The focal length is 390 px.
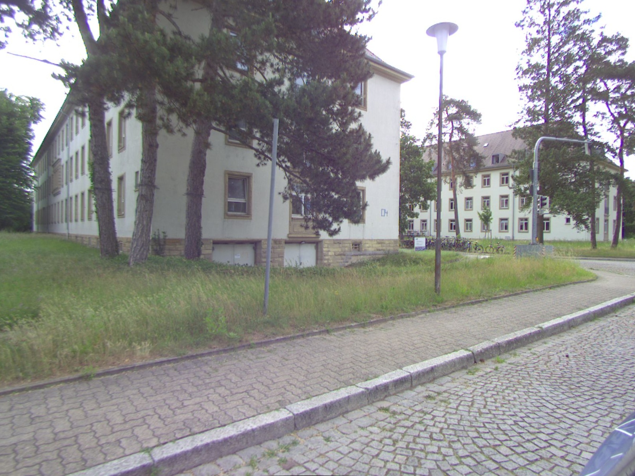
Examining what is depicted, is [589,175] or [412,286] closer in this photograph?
[412,286]

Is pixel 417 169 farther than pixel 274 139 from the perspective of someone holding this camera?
Yes

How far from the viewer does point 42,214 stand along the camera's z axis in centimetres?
5313

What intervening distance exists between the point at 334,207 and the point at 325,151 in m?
2.06

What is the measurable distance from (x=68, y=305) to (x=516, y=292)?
9022 mm

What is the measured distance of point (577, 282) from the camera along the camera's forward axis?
37.6 ft

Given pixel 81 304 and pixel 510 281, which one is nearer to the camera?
pixel 81 304

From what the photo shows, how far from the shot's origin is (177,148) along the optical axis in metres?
17.4

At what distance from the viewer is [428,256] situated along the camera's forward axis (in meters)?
25.5

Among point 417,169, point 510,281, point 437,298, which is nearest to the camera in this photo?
point 437,298

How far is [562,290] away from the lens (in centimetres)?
997

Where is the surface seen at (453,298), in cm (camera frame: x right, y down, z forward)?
(271, 117, 791)

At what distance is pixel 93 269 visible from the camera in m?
9.88

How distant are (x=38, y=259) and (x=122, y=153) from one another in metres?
8.61

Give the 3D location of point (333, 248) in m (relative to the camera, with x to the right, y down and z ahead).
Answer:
(0.98, 0.61, 23.57)

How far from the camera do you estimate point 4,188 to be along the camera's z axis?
129 ft

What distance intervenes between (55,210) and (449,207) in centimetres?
5833

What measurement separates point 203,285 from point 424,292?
425cm

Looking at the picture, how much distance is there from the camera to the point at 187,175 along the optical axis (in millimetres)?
13937

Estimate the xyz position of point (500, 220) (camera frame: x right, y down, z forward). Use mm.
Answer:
(28714, -2670, 62266)

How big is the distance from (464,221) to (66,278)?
215ft

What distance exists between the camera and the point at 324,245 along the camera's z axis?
910 inches

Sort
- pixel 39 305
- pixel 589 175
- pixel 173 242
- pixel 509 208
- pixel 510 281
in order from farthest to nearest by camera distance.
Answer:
1. pixel 509 208
2. pixel 589 175
3. pixel 173 242
4. pixel 510 281
5. pixel 39 305
